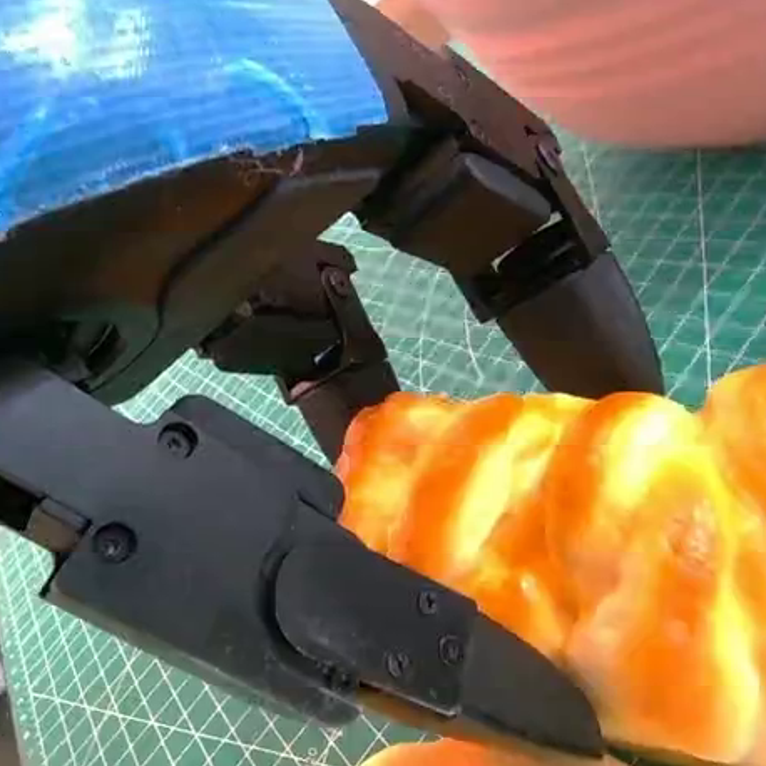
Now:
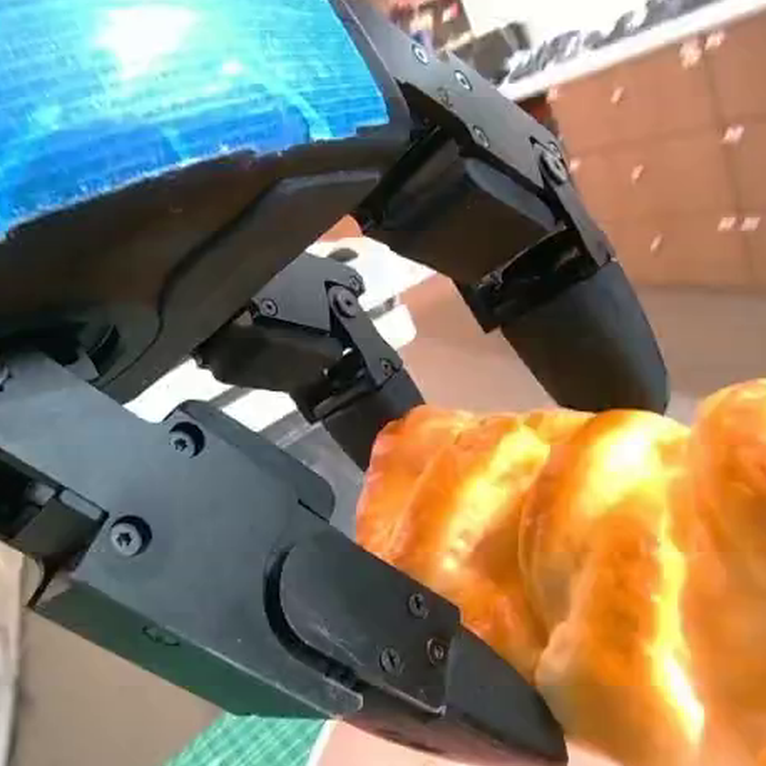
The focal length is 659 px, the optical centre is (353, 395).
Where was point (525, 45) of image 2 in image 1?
out of view
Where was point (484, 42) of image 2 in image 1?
out of view
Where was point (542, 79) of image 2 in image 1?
out of view
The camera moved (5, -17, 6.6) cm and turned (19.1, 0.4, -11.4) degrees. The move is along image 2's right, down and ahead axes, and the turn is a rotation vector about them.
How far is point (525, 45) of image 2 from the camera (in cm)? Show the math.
Match in image 1: out of view, so can't triangulate
Depth ≈ 220.1 cm
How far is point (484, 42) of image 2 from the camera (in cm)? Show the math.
Match in image 1: out of view, so can't triangulate
Depth ≈ 234.2 cm
